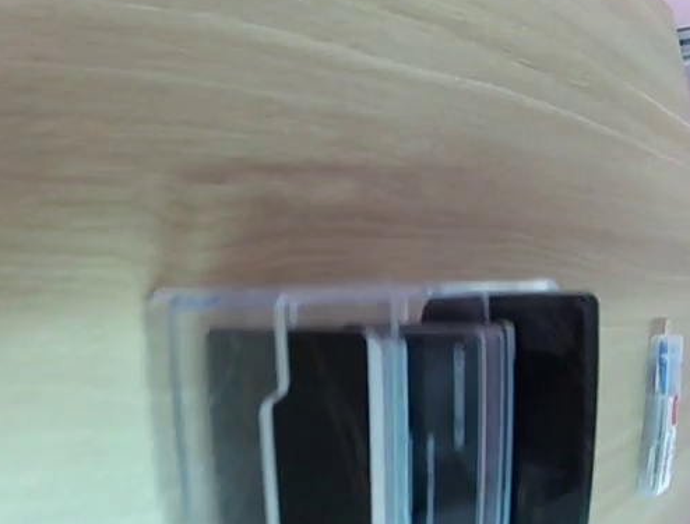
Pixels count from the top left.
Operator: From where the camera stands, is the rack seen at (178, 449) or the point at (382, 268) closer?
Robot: The rack seen at (178, 449).
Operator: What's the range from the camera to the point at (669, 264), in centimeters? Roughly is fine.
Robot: 43 centimeters.
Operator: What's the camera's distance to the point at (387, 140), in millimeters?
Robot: 230 millimeters.
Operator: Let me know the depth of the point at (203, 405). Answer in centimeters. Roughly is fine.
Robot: 17 centimeters.
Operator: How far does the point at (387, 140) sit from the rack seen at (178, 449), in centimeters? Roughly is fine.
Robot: 14 centimeters.
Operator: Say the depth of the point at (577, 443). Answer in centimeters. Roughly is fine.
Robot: 17 centimeters.
